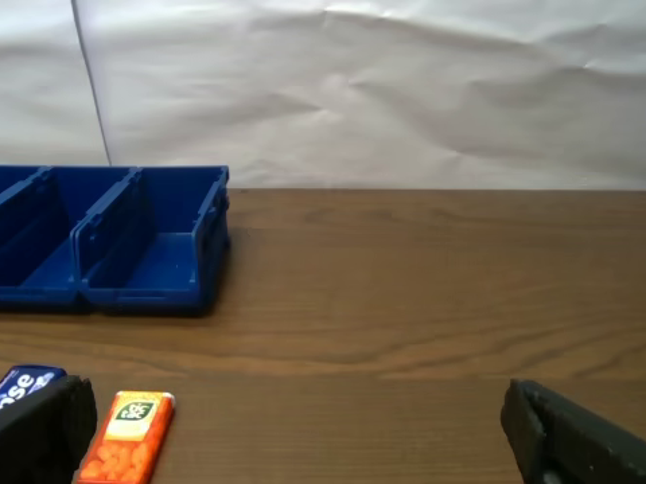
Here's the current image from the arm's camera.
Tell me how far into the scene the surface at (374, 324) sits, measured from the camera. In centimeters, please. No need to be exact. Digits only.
37
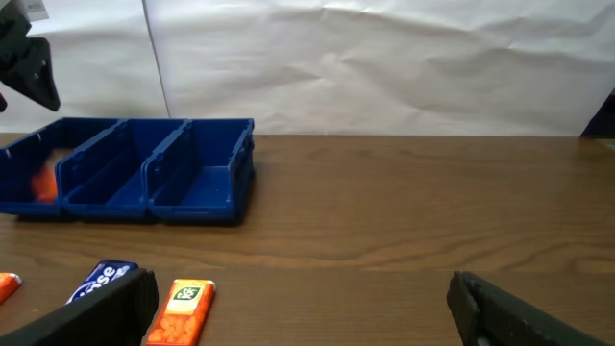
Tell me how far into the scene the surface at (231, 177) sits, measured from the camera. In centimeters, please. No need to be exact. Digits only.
35
